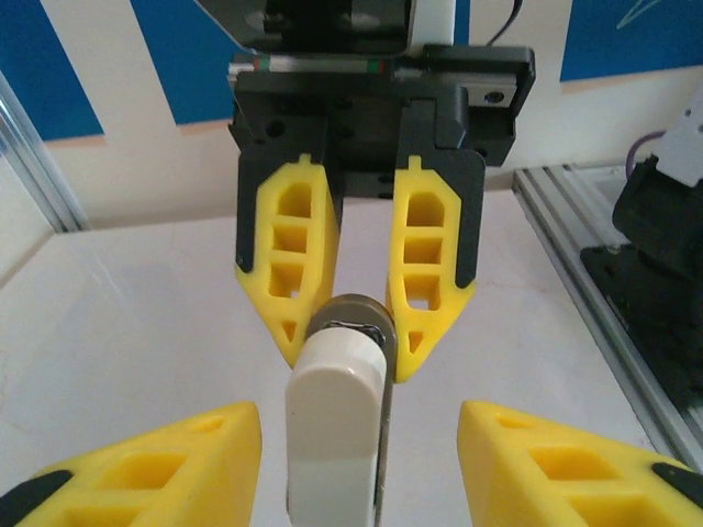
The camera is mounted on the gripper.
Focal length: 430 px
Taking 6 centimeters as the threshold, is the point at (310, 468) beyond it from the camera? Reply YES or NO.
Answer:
YES
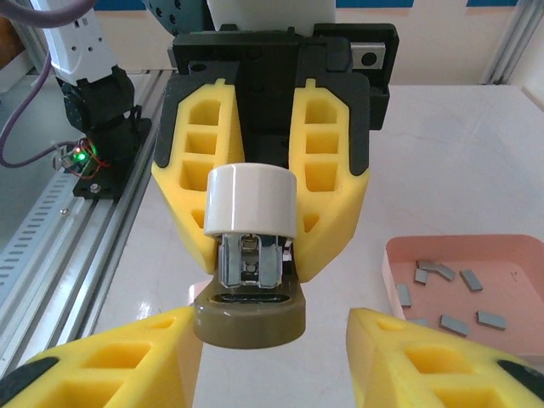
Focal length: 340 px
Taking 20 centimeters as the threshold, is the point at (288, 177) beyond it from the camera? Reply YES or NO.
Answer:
NO
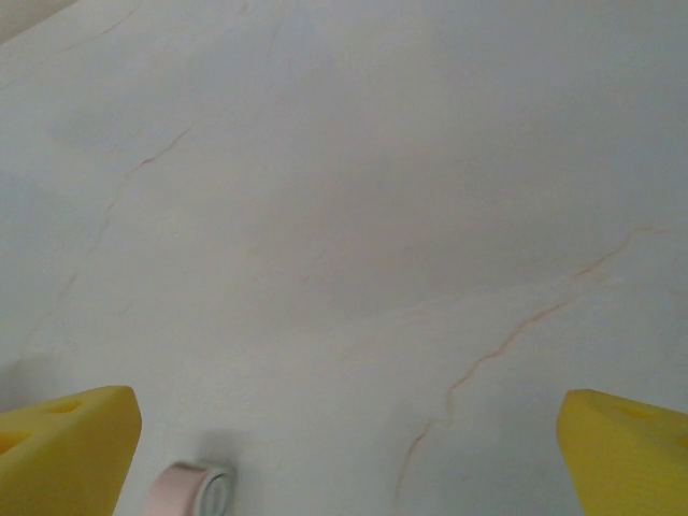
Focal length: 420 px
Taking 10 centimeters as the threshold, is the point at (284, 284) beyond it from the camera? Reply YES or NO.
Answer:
YES
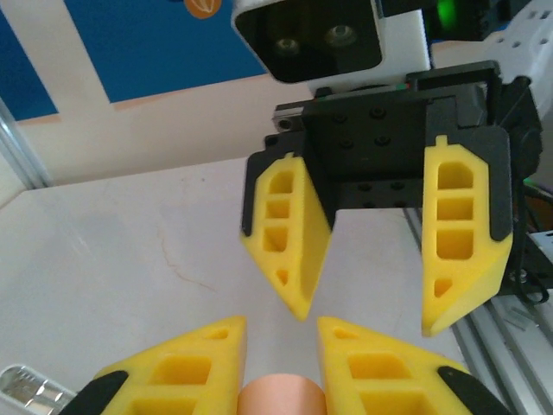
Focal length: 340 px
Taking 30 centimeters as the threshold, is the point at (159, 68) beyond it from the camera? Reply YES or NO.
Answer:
YES
